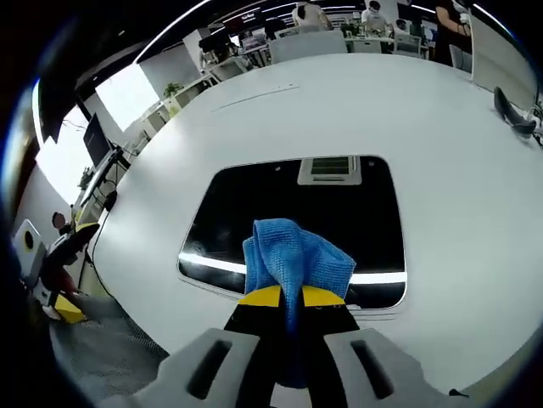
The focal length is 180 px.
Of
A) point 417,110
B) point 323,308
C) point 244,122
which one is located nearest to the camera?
point 323,308

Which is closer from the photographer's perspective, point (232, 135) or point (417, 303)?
point (417, 303)

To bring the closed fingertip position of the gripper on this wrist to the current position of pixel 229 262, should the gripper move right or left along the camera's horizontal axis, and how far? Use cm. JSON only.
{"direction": "left", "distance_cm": 6.1}

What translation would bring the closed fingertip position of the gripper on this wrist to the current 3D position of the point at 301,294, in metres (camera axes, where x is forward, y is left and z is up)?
(-0.033, -0.001, 0.004)

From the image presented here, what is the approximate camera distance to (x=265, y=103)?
38.8 centimetres

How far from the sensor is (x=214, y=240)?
0.601 feet

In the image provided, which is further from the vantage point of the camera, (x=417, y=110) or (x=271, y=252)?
(x=417, y=110)

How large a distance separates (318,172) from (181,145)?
401mm

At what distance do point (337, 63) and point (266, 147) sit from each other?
62.3cm

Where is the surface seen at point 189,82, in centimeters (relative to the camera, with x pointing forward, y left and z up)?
(357.3, 250.9, 341.9)

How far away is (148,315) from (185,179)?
236 millimetres

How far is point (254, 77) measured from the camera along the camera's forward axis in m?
0.69

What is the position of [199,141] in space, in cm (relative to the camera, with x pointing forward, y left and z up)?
(37.4, 19.2, 15.5)

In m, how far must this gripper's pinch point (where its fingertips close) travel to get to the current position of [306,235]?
0.04

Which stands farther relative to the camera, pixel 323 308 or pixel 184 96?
pixel 184 96

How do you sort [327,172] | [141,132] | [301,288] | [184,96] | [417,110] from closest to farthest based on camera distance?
[301,288]
[327,172]
[417,110]
[184,96]
[141,132]

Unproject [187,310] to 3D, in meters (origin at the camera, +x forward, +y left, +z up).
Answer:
(0.147, 0.099, -0.110)

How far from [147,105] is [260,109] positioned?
5378mm

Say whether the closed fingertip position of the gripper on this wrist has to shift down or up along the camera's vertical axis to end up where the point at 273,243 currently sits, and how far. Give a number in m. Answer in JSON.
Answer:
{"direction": "up", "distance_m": 0.032}

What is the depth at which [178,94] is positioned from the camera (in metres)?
2.86

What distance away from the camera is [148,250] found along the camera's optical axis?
21.8 centimetres

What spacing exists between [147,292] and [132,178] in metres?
0.47

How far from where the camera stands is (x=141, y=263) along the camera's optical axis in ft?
0.68

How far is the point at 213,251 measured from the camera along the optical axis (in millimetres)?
175

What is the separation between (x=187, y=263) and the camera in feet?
0.58

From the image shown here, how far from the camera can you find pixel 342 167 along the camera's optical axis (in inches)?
7.32

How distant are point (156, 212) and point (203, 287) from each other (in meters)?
0.19
